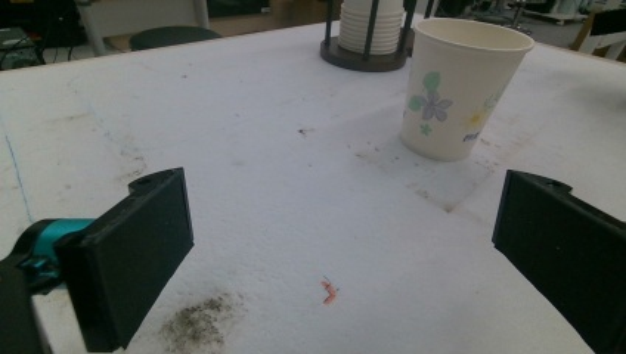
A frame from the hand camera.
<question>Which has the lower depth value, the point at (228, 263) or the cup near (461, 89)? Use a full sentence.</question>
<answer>Of the point at (228, 263) and the cup near (461, 89), the camera is closer to the point at (228, 263).</answer>
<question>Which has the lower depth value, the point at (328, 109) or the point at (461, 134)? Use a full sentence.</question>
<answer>Of the point at (328, 109) and the point at (461, 134), the camera is closer to the point at (461, 134).</answer>
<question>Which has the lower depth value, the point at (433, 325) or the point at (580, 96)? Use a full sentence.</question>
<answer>Of the point at (433, 325) and the point at (580, 96), the camera is closer to the point at (433, 325).</answer>
